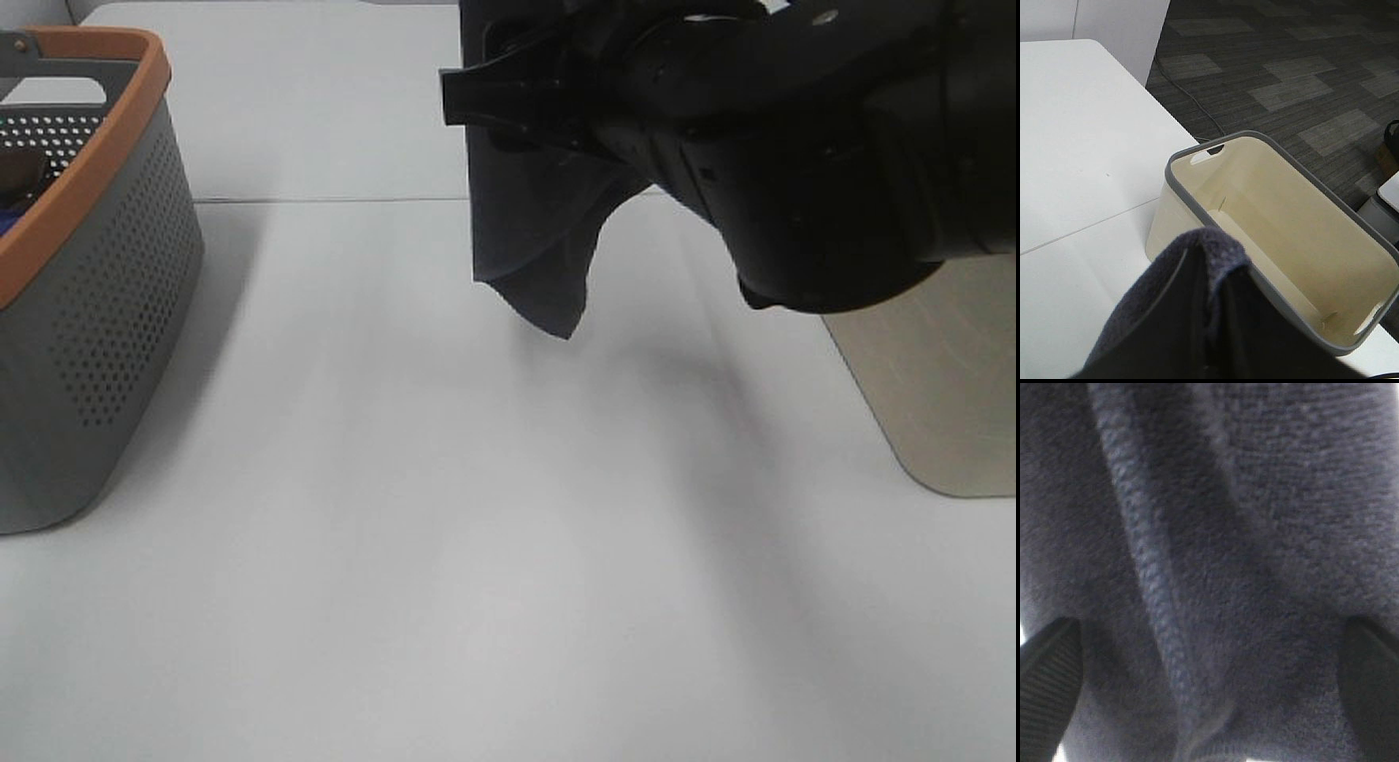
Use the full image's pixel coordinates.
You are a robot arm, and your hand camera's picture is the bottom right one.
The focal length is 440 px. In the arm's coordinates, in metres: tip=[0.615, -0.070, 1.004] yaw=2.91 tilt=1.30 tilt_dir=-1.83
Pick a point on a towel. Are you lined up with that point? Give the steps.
Towel: pixel (1211, 531)
Spot straight below the gripper: (1211, 648)
Error right in the picture ≈ -0.003 m
Error up in the picture ≈ 0.013 m
Picture right, in the arm's axes = (cos(yaw), sin(yaw)) = (cos(2.91), sin(2.91)) = (-0.973, 0.230)
Picture up, in the arm's axes = (-sin(yaw), cos(yaw)) = (-0.230, -0.973)
Move = error right * picture right + error up * picture up = -0.003 * (-0.973, 0.230) + 0.013 * (-0.230, -0.973) = (0.000, -0.013) m
Goal = tip + move = (0.615, -0.070) + (0.000, -0.013) = (0.615, -0.083) m
Distance to move = sqrt(0.000^2 + (-0.013)^2) = 0.013 m
Lined up (within 0.02 m)? 0.013 < 0.02, so yes
